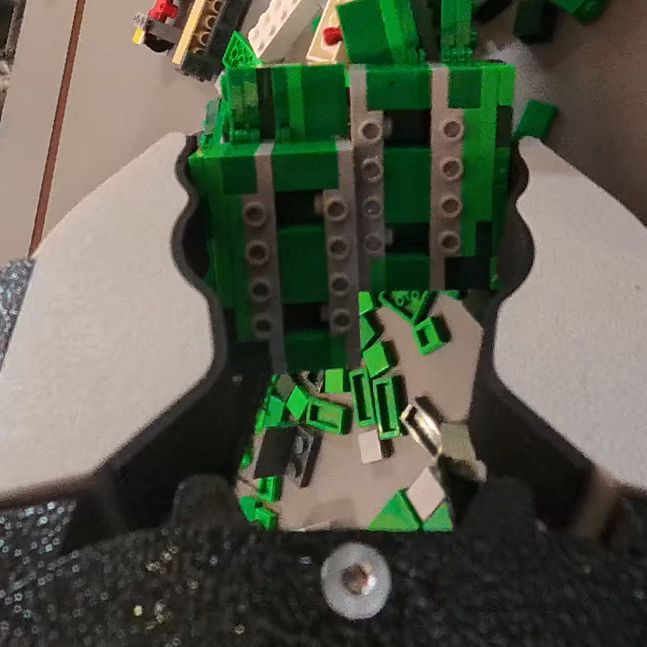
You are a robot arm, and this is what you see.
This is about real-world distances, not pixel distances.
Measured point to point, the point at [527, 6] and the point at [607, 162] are 4.7 centimetres apart.
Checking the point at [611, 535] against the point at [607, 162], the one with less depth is the point at [611, 535].
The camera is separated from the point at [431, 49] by 11.5 centimetres.
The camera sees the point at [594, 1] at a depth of 12.3 centimetres.
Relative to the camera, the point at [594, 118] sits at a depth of 13.0 centimetres.
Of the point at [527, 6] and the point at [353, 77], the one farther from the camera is the point at [527, 6].
